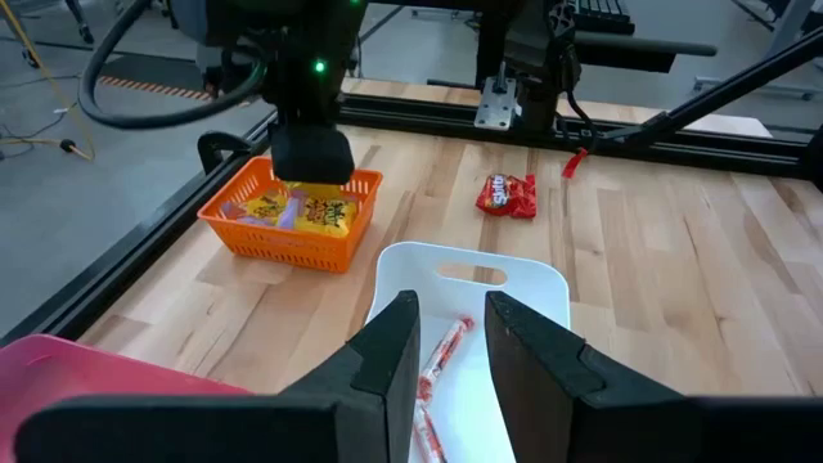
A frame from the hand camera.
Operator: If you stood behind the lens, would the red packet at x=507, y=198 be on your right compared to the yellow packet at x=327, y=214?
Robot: yes
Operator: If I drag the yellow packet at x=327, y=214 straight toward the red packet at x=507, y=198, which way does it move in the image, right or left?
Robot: right
